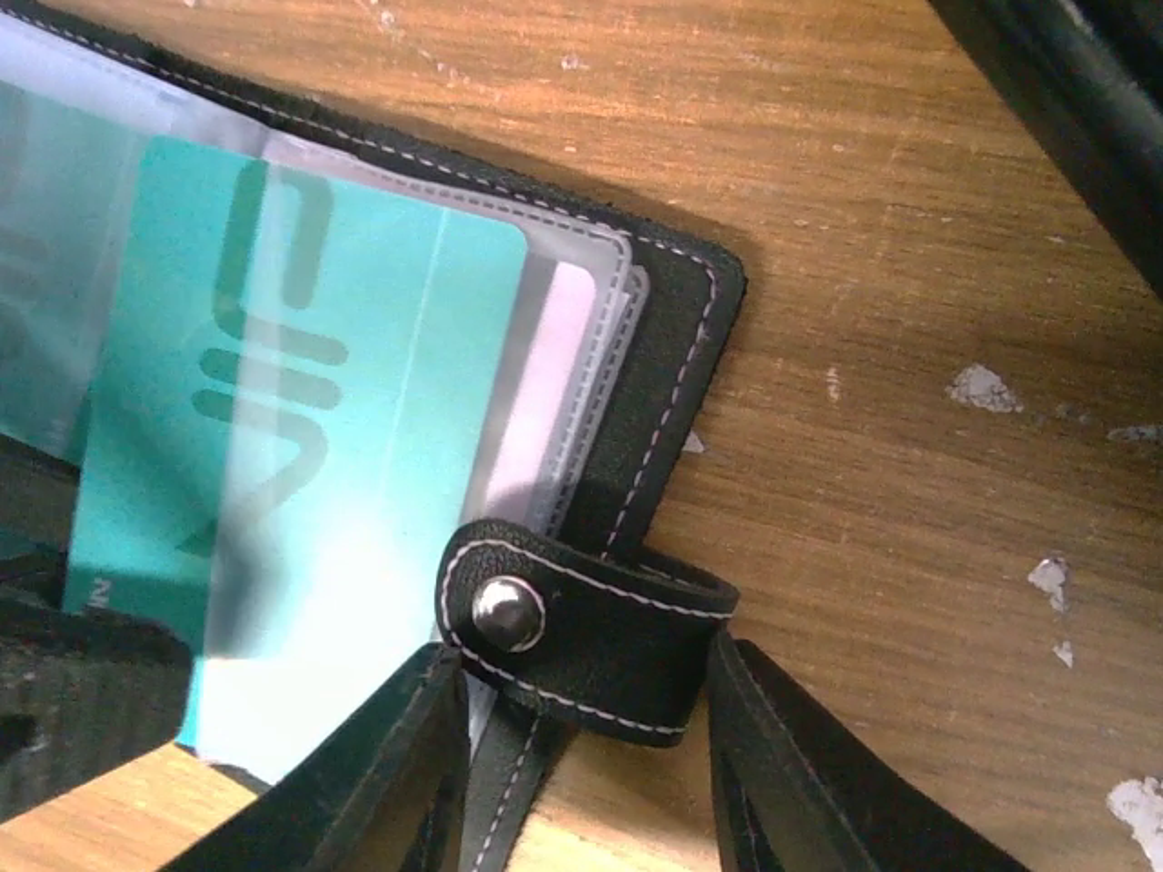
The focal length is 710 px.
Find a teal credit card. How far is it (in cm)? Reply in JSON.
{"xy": [309, 326], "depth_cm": 9.5}
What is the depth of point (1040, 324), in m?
0.090
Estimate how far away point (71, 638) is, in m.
0.077
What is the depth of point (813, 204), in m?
0.095
